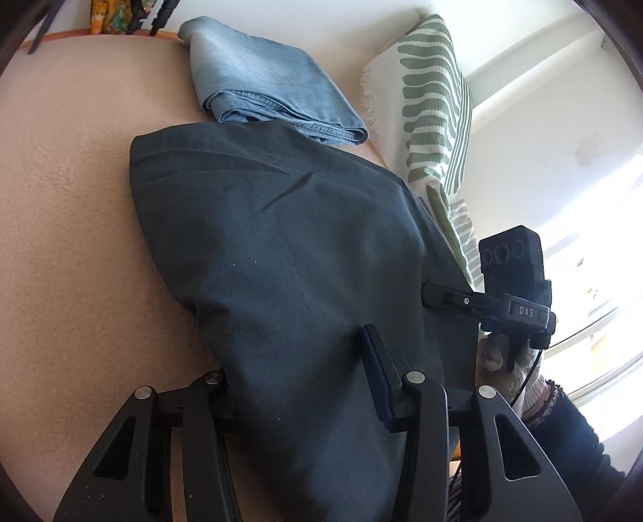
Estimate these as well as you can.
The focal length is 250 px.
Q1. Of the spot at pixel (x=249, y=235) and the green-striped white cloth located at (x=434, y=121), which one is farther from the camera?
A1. That's the green-striped white cloth located at (x=434, y=121).

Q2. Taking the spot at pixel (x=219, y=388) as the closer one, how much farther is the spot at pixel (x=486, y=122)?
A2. It's 86.4cm farther away.

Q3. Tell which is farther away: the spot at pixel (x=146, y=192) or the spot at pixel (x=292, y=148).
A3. The farther one is the spot at pixel (x=292, y=148).

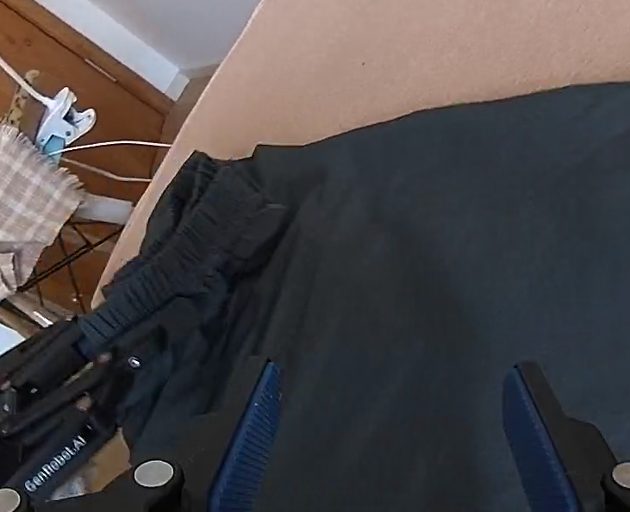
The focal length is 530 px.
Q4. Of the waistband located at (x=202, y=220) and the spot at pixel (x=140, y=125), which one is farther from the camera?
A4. That's the spot at pixel (x=140, y=125).

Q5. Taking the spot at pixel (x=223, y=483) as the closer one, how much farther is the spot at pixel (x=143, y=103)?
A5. It's 153.4cm farther away.

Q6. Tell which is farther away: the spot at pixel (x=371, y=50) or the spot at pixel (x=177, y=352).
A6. The farther one is the spot at pixel (x=371, y=50).

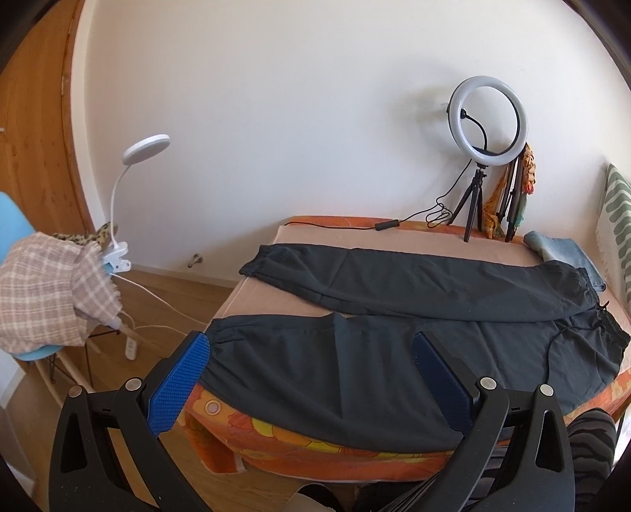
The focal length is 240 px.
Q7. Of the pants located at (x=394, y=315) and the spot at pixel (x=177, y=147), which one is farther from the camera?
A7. That's the spot at pixel (x=177, y=147).

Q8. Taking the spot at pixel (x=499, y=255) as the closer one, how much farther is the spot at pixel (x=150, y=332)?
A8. It's 29.3cm farther away.

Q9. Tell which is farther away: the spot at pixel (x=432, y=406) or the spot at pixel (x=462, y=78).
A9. The farther one is the spot at pixel (x=462, y=78).

